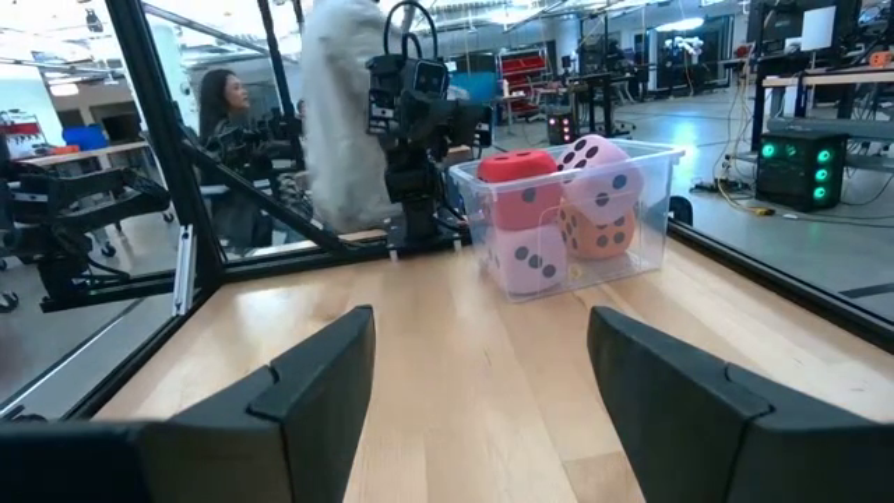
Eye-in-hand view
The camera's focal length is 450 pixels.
<question>Measure the sideways offset of the pink die seen at (525, 252) from the jaws. Use millimeters. Roughly is fine. Format: JSON Count right as positive.</question>
<answer>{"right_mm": 84}</answer>
<question>Please estimate the fingertips' distance from the red die seen at (523, 208). Use millimeters. Roughly is fine. Format: JSON</question>
<answer>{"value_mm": 404}</answer>
